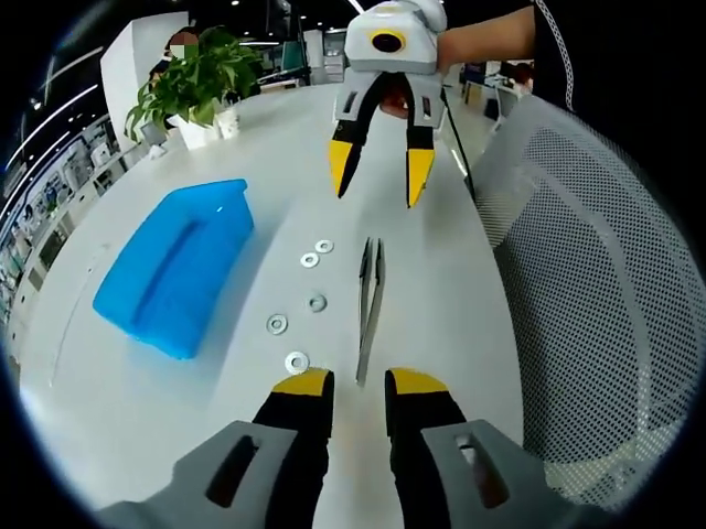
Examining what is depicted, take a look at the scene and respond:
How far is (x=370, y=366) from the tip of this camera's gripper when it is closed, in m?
0.020

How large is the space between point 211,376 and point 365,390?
107 millimetres

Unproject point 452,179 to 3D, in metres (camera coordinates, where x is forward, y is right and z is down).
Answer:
(0.281, 0.128, -0.117)

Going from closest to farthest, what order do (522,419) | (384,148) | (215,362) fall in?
(522,419) → (215,362) → (384,148)

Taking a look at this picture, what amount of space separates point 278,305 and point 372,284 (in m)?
0.072

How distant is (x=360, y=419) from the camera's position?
113mm

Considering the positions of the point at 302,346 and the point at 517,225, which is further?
the point at 517,225

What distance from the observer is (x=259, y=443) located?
2.01 inches

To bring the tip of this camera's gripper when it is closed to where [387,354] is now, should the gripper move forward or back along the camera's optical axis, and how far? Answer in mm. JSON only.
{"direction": "forward", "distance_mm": 24}

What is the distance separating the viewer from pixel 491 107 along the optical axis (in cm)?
302.9

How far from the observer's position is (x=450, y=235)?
209mm

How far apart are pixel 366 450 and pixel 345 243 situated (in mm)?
162

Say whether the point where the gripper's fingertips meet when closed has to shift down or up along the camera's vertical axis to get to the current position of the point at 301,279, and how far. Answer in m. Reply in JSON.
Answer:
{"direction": "up", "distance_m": 0.048}

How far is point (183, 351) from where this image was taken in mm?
122

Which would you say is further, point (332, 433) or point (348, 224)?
point (348, 224)

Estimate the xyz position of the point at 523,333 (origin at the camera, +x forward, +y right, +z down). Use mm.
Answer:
(159, 144, 59)

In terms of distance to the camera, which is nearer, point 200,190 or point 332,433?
point 332,433

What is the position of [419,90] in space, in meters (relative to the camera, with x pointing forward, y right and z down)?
(0.151, 0.052, -0.148)

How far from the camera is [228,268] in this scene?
7.19 inches

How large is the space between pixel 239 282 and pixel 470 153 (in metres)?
2.532

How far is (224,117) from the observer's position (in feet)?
1.395

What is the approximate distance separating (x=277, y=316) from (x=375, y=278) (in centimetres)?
7.9

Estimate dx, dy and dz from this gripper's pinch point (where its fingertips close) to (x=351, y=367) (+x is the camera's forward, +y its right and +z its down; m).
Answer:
(0.019, -0.008, 0.005)

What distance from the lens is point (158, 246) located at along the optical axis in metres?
0.184

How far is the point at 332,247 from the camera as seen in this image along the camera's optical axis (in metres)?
0.201

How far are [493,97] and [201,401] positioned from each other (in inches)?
207.36

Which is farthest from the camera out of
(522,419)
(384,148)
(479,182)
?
(384,148)
